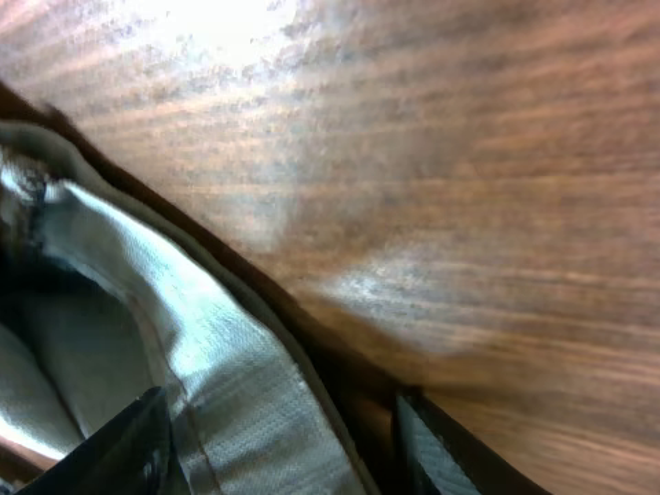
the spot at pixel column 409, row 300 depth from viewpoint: 8.0 centimeters
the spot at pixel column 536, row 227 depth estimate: 6.2 centimeters
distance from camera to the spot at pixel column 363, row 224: 7.4 centimeters
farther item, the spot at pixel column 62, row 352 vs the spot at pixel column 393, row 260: the spot at pixel column 62, row 352
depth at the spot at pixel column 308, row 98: 6.5 centimeters
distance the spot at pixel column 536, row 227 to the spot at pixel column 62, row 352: 11.9 centimeters
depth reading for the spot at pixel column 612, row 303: 6.4 centimeters
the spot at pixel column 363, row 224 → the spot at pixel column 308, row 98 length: 2.2 centimeters
